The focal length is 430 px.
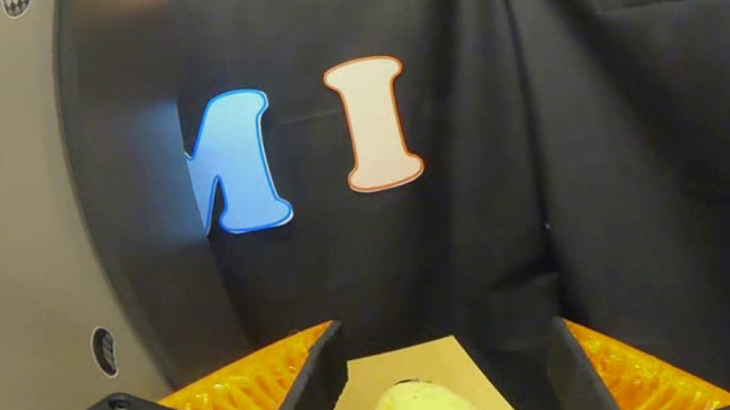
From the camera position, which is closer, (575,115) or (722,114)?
(722,114)

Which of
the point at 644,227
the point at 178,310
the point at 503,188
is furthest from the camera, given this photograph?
the point at 503,188

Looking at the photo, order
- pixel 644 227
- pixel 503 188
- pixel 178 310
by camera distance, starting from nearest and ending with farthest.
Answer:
pixel 178 310 → pixel 644 227 → pixel 503 188

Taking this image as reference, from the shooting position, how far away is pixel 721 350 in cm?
59.3

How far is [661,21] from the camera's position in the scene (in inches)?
22.09

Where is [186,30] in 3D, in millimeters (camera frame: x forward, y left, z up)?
(753, 397, 394)

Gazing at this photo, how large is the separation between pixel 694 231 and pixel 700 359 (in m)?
0.348

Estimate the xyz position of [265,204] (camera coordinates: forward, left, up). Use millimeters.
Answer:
(865, 211, -2)

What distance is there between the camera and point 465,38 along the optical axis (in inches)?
34.24

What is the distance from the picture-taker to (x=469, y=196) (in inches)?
37.17

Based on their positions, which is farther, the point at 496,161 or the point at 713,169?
the point at 496,161

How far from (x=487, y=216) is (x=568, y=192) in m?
0.202

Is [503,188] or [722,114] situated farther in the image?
[503,188]

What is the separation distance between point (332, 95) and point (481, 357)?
2.828 feet

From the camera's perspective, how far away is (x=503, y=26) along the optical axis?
85.4 cm

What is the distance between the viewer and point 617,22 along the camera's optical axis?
643 mm

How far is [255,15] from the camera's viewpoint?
0.794 meters

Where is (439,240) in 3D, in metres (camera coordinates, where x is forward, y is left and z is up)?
(0.976, -0.174, -0.099)

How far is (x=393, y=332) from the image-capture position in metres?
0.984

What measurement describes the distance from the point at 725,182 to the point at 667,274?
0.257 metres

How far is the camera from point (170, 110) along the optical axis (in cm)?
57.7

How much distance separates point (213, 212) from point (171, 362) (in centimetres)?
49.9

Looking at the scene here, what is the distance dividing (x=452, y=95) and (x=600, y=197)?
42.7 cm
